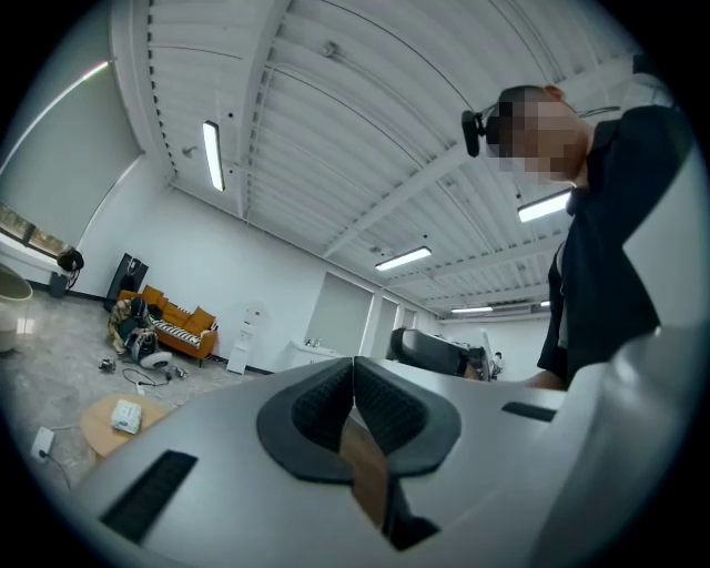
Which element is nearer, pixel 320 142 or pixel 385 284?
pixel 320 142

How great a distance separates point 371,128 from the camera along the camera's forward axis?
132.5 cm

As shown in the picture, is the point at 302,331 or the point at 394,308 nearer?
the point at 302,331

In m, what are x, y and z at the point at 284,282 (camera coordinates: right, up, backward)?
(-1.516, -0.036, -3.528)

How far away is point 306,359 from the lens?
2973mm

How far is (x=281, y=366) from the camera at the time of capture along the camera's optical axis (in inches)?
123.37

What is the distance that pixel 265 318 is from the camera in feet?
10.412

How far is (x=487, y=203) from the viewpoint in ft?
5.592

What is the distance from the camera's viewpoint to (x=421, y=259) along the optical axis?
3360 millimetres

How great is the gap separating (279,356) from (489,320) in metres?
6.242

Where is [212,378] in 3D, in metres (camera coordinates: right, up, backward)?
(-2.049, -1.428, -1.800)

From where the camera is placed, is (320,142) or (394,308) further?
(394,308)

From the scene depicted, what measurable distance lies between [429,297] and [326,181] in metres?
4.765

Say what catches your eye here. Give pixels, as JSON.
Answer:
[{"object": "pack", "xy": [128, 417]}]

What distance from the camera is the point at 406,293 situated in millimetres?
5213

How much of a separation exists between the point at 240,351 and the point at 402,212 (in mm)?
3560

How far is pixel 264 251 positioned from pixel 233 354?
2.176 metres

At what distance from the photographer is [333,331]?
399.2cm
